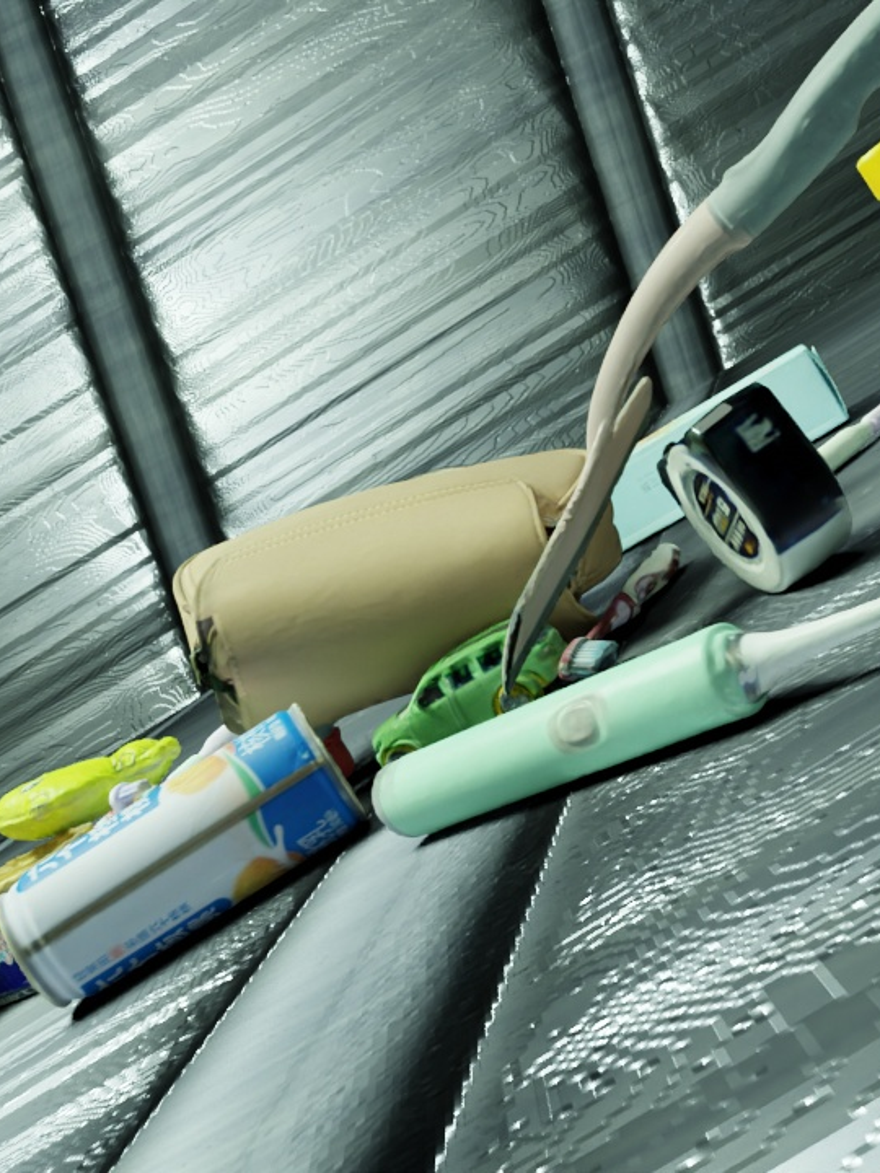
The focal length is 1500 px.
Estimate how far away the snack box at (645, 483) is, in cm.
91.4
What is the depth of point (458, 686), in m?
0.58
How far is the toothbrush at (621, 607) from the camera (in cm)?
63.2
